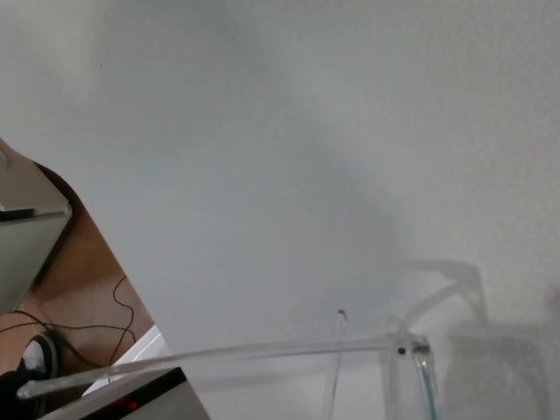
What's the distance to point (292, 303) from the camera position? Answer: ~227 millimeters
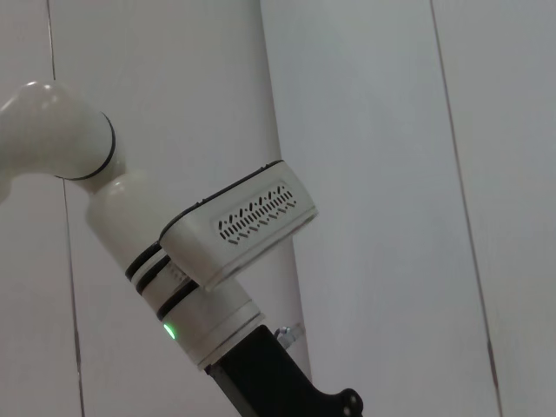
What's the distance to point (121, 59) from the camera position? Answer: ~853 millimeters
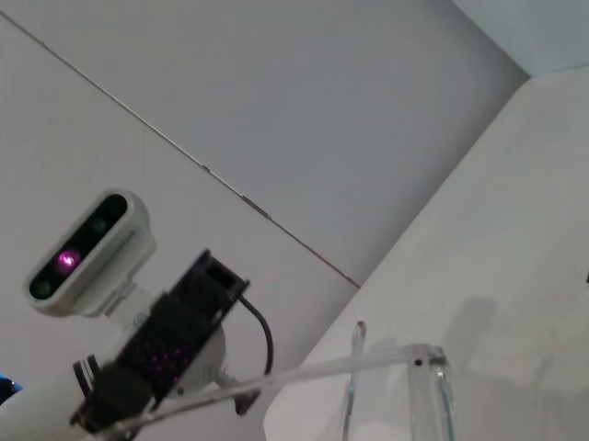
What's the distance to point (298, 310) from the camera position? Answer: ~771 millimeters
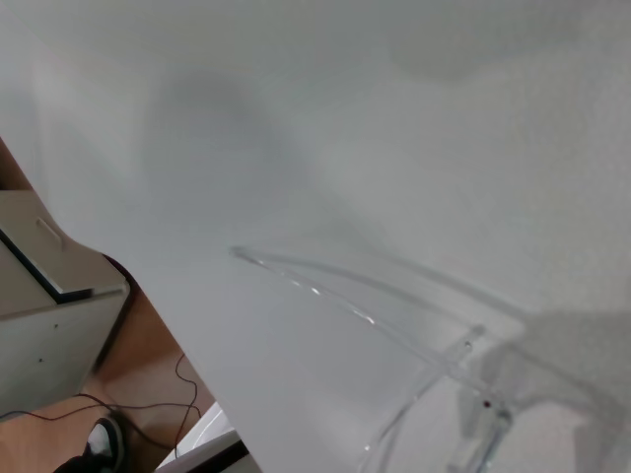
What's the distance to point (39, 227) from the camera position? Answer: ~1236 millimeters
